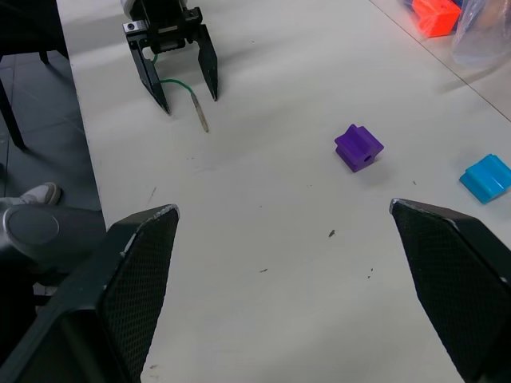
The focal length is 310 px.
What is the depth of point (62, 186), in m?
1.203
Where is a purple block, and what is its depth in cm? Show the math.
Position in the image: (358, 148)
Edge pixels: (345, 133), (371, 163)
Size in the image = sqrt((371 - 345)^2 + (163 - 133)^2) = 40 px
Actual size ≈ 3.6 cm
Distance = focal length * actual size / size in the image = 310 * 3.6 / 40 = 27.9 cm
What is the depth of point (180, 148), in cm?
29.6
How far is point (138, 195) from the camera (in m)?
0.269
